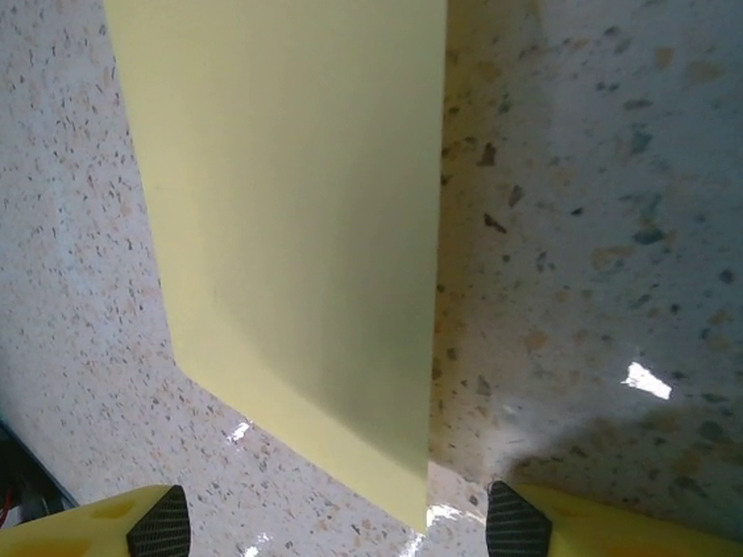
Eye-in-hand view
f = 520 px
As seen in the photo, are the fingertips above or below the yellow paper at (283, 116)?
below
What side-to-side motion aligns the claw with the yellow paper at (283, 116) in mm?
left 11 mm
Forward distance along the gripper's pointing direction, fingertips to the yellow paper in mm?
38 mm
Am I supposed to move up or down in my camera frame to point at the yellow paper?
up
